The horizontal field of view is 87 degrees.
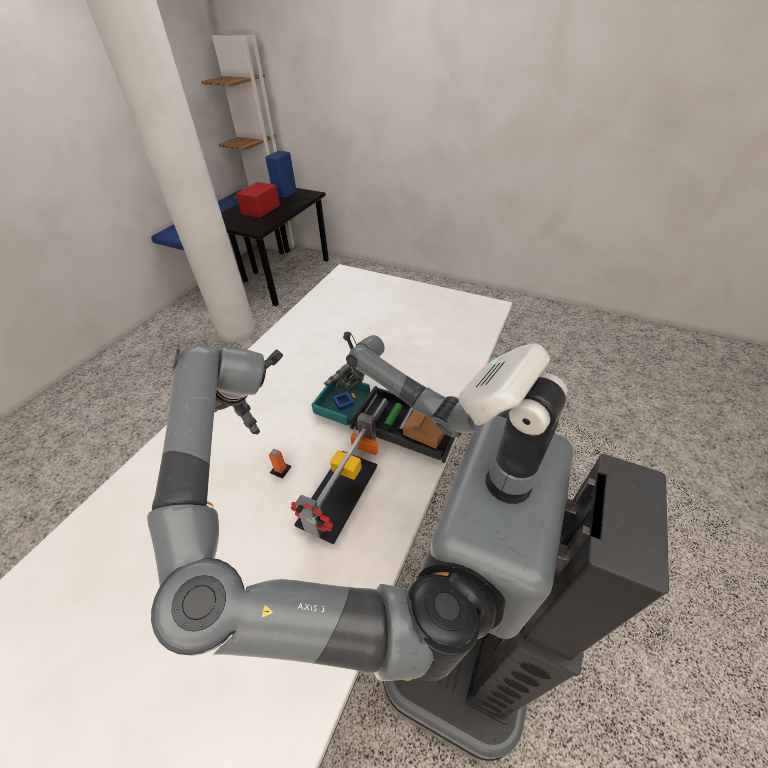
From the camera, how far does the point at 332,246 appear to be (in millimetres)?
3835

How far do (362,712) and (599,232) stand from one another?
119.53 inches

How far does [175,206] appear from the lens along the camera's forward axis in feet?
7.42

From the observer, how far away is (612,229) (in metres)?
2.74

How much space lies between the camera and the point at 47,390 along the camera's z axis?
103.68 inches

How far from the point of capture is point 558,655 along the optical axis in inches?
29.24

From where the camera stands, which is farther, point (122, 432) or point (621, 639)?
point (122, 432)

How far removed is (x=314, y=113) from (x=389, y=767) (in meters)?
3.82

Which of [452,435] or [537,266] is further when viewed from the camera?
[537,266]

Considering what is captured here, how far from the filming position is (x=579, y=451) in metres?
2.21

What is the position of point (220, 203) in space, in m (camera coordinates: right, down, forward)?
(-1.393, -1.538, 3.423)

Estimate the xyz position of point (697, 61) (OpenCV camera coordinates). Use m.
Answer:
(1.616, -1.663, 2.071)

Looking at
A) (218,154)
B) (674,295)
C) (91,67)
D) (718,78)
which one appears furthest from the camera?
(218,154)

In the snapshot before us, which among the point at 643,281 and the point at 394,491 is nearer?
the point at 394,491

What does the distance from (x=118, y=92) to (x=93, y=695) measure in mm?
3180

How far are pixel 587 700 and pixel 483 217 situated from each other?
2891 mm

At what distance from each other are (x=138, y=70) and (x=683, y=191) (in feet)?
9.88

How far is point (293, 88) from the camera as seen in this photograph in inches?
119.19

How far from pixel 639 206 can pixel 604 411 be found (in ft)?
4.45

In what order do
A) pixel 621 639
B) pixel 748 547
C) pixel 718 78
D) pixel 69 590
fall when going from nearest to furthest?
1. pixel 69 590
2. pixel 621 639
3. pixel 748 547
4. pixel 718 78

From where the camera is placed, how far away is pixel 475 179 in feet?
9.51

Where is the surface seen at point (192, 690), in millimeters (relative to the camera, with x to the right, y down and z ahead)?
(-420, 672, 881)

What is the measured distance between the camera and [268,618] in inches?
17.46
